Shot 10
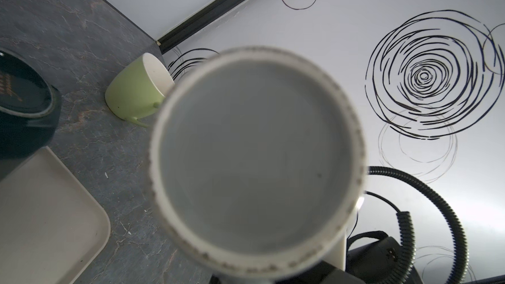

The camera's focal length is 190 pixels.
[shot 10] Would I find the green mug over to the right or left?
Left.
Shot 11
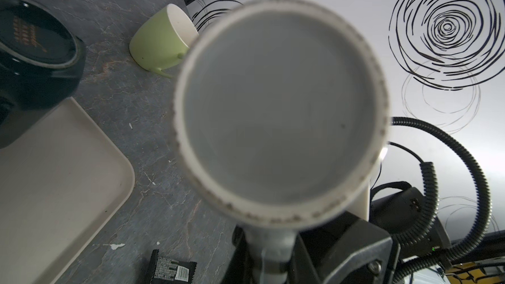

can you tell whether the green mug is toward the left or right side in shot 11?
Left.
